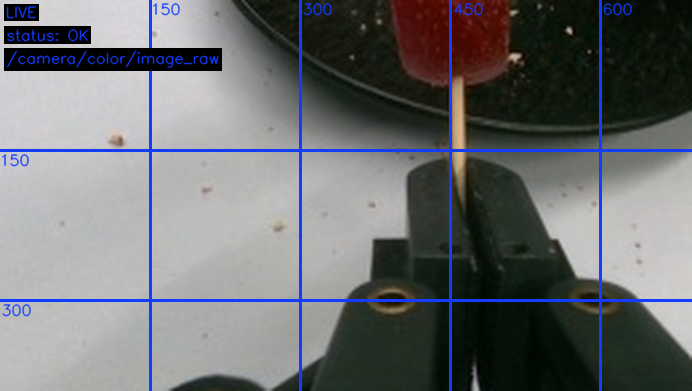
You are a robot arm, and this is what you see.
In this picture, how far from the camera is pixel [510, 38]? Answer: 0.196 metres
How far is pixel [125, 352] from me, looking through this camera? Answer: 0.142 metres
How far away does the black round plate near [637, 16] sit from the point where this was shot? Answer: 0.206 metres
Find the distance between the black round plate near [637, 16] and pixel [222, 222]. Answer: 0.167 metres
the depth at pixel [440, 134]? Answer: 0.184 metres
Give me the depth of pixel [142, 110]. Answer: 0.184 metres
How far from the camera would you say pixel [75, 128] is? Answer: 0.179 metres
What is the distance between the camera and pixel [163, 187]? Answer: 0.168 metres
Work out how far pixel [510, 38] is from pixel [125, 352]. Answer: 0.152 metres
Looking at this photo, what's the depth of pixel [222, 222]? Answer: 0.162 metres
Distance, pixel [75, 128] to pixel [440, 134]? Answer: 0.110 metres
